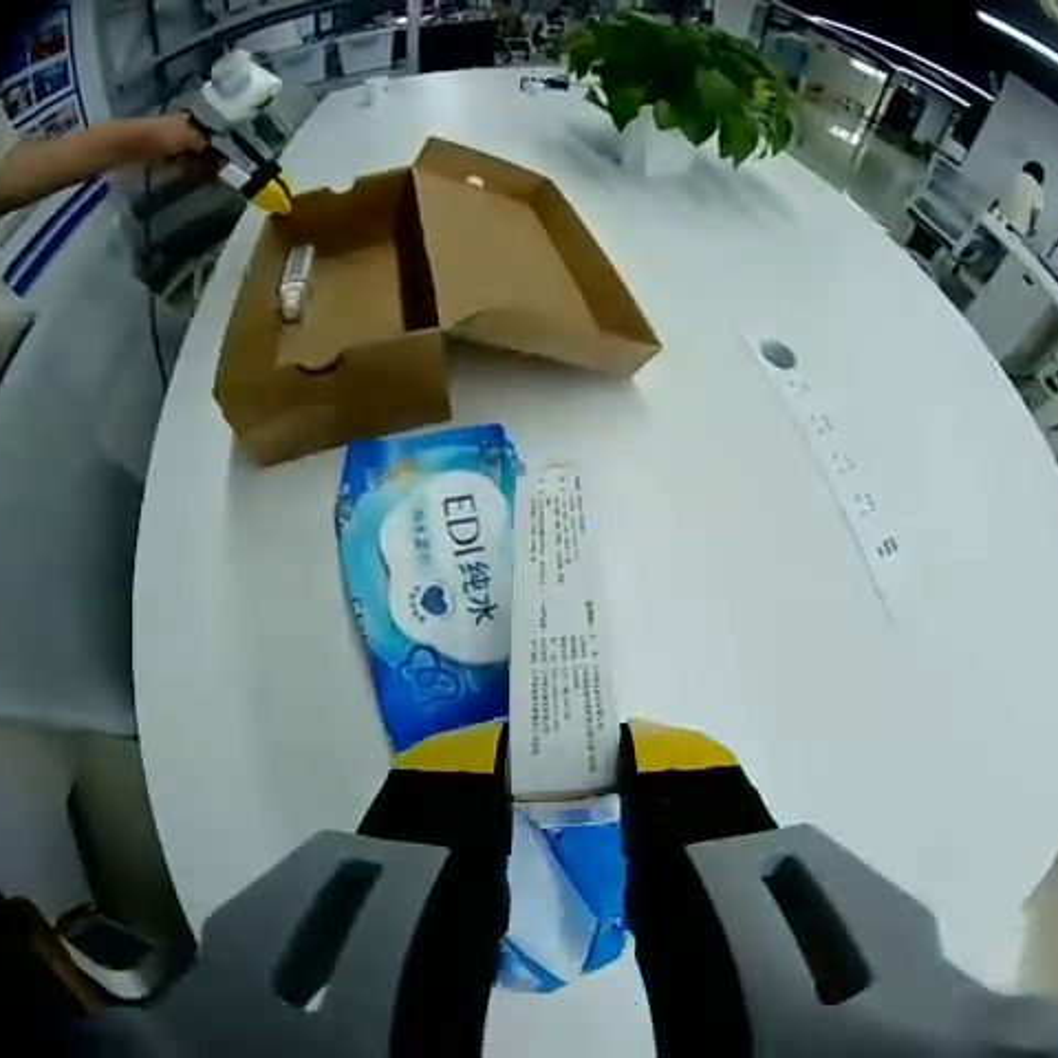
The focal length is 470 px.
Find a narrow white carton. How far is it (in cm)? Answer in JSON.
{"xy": [560, 695], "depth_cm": 11.2}
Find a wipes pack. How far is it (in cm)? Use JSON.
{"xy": [424, 497], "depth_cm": 25.3}
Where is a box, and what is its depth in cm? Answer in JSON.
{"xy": [459, 243], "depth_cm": 31.2}
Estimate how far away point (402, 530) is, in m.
0.243
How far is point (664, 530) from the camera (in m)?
0.307
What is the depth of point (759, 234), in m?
0.524
